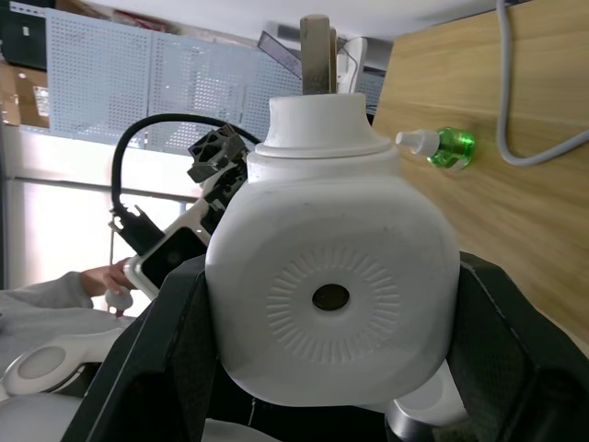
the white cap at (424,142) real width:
1 in
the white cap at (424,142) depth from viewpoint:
15 in
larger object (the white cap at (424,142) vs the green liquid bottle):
the green liquid bottle
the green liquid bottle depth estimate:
15 in
